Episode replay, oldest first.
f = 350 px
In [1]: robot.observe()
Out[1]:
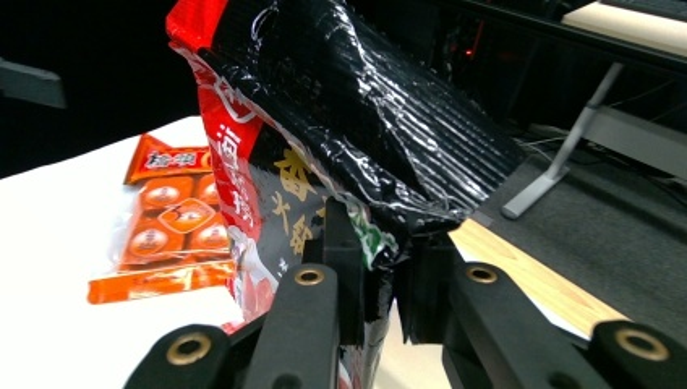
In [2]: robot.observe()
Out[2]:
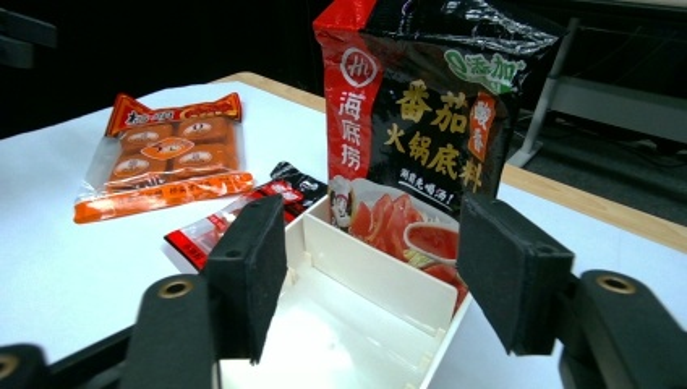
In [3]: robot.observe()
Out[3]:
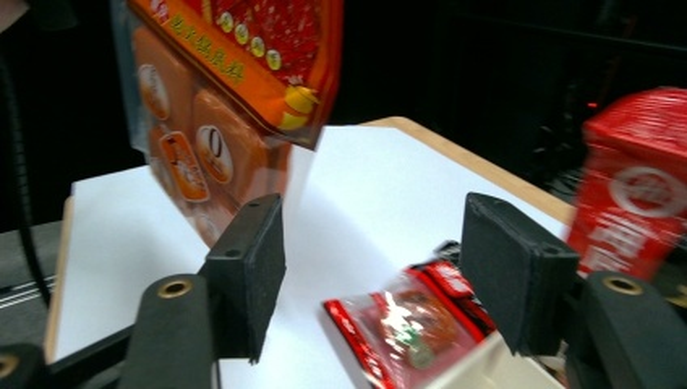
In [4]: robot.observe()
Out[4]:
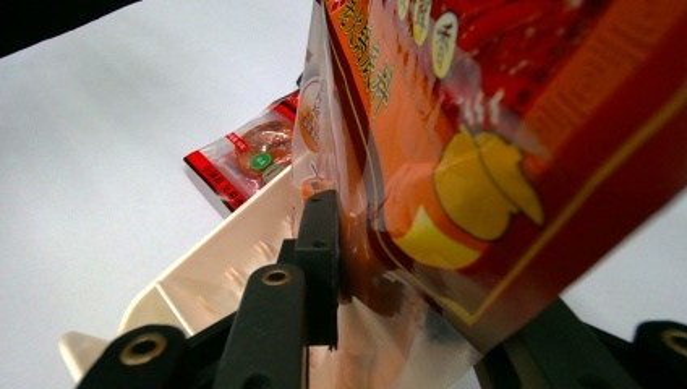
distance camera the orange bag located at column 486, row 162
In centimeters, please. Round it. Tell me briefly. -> Approximately 4 cm.
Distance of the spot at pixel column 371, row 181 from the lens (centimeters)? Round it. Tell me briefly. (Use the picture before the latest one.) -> It's roughly 49 cm from the lens.
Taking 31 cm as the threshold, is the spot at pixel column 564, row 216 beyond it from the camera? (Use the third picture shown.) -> Yes
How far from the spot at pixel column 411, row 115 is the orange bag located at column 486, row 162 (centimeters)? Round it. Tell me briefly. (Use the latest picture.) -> approx 2 cm
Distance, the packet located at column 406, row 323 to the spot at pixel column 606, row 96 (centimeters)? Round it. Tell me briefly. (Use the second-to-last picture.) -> My estimate is 200 cm.
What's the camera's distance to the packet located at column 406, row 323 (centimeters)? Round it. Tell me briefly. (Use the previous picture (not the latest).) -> Estimated at 28 cm.
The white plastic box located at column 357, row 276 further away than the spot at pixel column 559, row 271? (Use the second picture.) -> Yes
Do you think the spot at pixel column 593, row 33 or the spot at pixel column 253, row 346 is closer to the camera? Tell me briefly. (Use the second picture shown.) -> The nearer one is the spot at pixel column 253, row 346.
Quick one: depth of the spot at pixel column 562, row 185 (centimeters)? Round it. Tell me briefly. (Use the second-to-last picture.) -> 172 cm.
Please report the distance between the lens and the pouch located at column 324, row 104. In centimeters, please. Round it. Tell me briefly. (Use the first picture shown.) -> It's about 9 cm away.
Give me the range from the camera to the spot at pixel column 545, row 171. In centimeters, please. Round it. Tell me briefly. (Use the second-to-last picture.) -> The depth is 173 cm.
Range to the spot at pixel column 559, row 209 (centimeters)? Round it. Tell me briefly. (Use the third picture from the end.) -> I'd say 38 cm.
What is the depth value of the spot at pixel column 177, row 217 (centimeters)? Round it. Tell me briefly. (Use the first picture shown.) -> About 41 cm from the camera.
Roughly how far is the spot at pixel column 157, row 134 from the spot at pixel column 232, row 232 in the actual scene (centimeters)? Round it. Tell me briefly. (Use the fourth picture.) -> Looks like 19 cm.
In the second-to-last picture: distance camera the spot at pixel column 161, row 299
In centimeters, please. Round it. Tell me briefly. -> 6 cm from the camera.
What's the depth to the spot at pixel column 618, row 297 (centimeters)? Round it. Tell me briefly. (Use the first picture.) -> The camera is 120 cm from the spot at pixel column 618, row 297.
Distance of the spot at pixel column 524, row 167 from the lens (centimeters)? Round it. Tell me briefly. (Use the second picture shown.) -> About 162 cm.
